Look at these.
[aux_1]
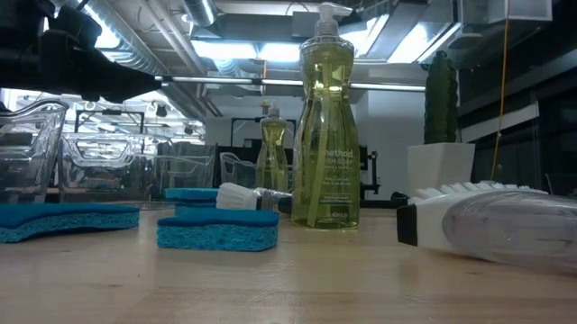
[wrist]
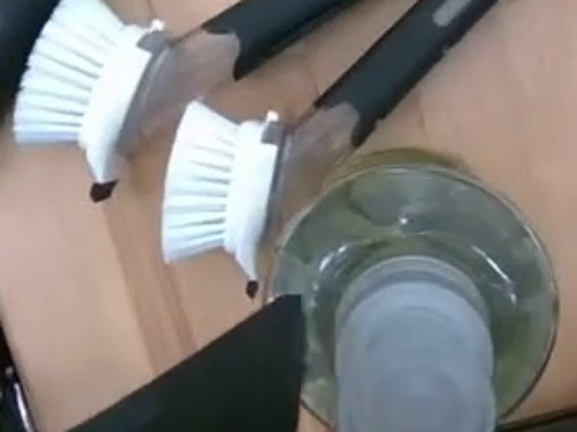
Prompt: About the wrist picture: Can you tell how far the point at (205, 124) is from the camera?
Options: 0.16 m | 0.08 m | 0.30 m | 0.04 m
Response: 0.30 m

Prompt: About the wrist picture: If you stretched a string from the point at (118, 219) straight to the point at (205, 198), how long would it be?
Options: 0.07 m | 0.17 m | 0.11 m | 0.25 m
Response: 0.07 m

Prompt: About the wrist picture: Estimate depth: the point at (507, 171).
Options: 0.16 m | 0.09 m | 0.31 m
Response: 0.31 m

